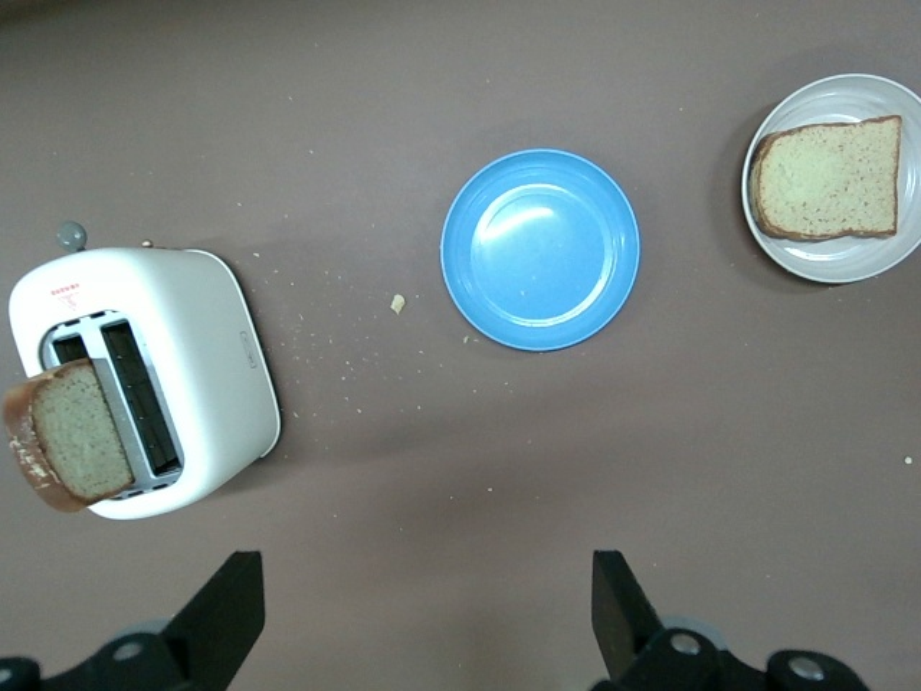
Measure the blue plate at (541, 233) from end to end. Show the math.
True size: about 19.9 cm
Edges: (451, 294), (630, 205)
Size in the image = sqrt((630 - 451)^2 + (294 - 205)^2) = 200 px
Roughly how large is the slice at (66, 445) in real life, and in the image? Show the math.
True size: about 10.0 cm
Edges: (40, 375), (89, 504)
Size in the image = sqrt((89 - 40)^2 + (504 - 375)^2) = 138 px
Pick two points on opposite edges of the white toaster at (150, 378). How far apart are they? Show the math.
True size: about 21.3 cm
Edges: (102, 249), (196, 500)
Size in the image = sqrt((196 - 102)^2 + (500 - 249)^2) = 268 px
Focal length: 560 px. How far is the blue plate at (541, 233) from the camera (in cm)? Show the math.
Depth = focal length * true size / size in the image = 560 * 19.9 / 200 = 55.7 cm
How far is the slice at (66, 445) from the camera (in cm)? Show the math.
Depth = focal length * true size / size in the image = 560 * 10.0 / 138 = 40.6 cm
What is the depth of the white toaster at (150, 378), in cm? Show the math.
Depth = focal length * true size / size in the image = 560 * 21.3 / 268 = 44.5 cm
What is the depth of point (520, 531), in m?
0.619
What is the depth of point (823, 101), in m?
0.546
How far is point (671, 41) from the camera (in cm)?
55.2
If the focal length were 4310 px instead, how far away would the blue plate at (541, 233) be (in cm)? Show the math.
Depth = focal length * true size / size in the image = 4310 * 19.9 / 200 = 428.8 cm
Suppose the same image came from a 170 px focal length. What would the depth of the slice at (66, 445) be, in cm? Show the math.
Depth = focal length * true size / size in the image = 170 * 10.0 / 138 = 12.3 cm
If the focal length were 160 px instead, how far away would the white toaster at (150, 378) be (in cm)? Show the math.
Depth = focal length * true size / size in the image = 160 * 21.3 / 268 = 12.7 cm
